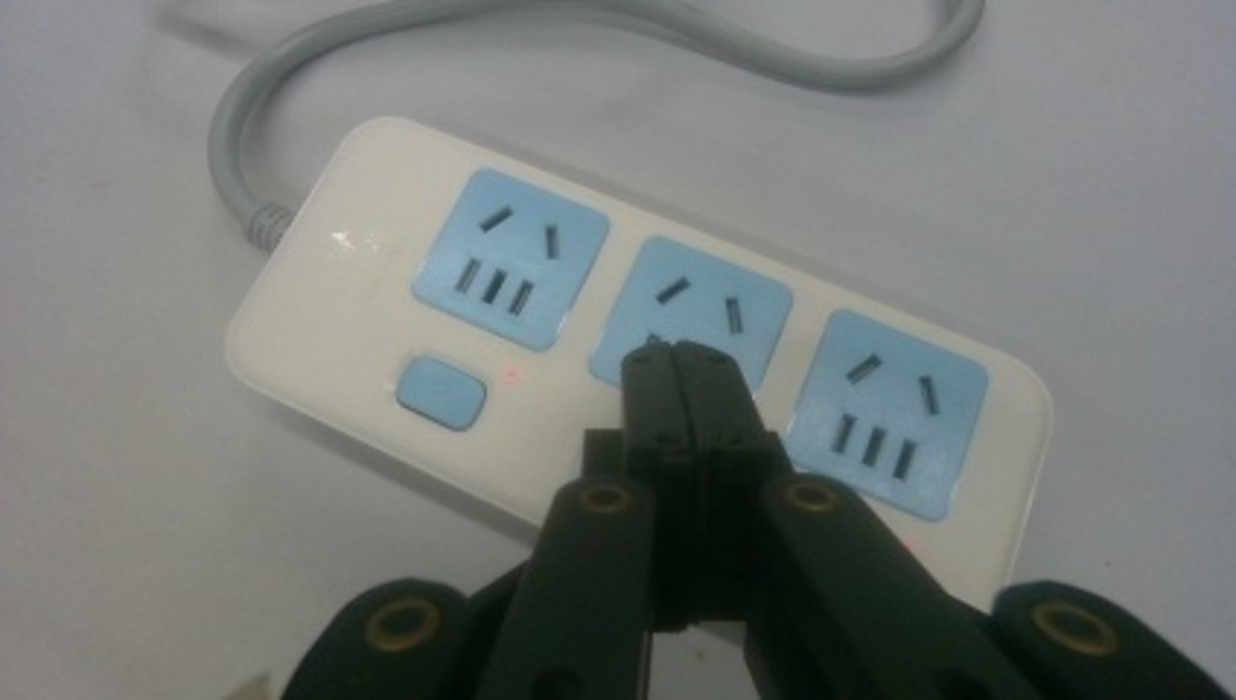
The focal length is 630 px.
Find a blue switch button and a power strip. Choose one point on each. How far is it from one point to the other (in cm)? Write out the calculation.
Blue switch button: at (438, 392), depth ≈ 12.9 cm
Power strip: at (464, 284), depth ≈ 13.4 cm
Gap in the image plane ≈ 2.3 cm
Depth gap = 13.4 − 12.9 = 0.5 cm
Total distance = √(gap in the image plane² + depth gap²) = √(2.3² + 0.5²) = 2.4 cm
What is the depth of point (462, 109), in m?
0.178
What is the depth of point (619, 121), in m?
0.176
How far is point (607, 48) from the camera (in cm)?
18.2
